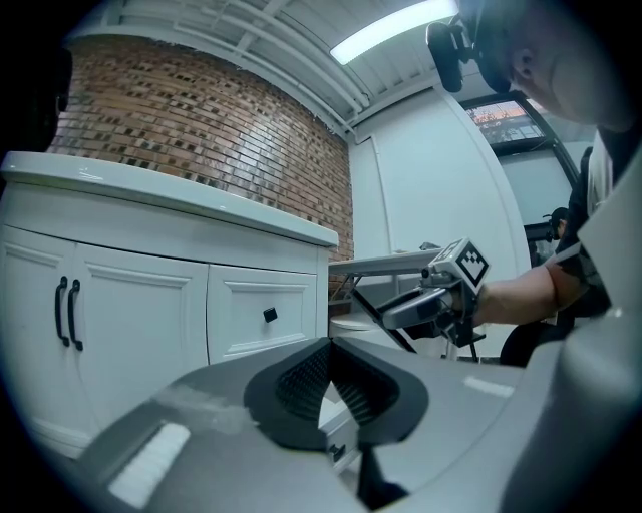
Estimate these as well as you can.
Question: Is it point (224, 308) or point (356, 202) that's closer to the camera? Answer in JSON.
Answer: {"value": "point (224, 308)"}

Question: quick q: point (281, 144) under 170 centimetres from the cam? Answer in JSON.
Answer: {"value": true}

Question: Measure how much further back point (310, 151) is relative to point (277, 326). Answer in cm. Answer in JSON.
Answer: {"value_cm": 81.2}

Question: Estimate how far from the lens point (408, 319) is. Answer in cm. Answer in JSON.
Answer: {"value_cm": 17.3}

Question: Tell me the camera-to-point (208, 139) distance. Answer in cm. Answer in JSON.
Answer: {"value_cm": 60.5}

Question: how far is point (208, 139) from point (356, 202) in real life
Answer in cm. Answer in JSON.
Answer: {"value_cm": 132.3}

